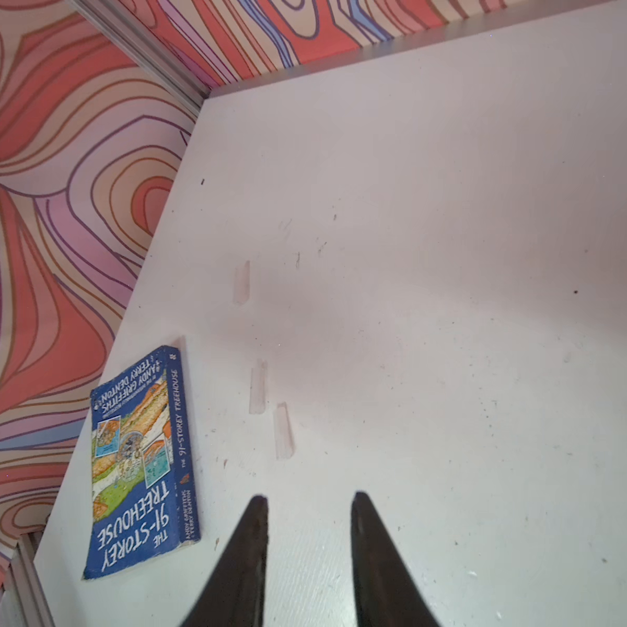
how far to the blue paperback book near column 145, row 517 from gripper tips in each direction
(in centimeters) Roughly is fine. Tell me briefly.

17 cm to the left, 24 cm down and 16 cm forward.

